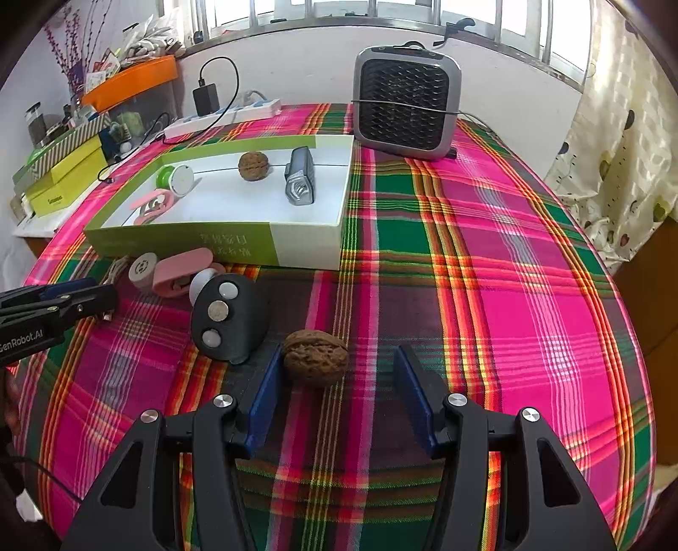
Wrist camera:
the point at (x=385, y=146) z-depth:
0.259 meters
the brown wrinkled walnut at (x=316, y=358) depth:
0.105 meters
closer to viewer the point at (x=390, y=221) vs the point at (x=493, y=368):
the point at (x=493, y=368)
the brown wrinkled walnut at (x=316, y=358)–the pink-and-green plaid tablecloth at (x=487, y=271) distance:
0.131 meters
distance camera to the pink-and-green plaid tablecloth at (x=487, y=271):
0.159 meters
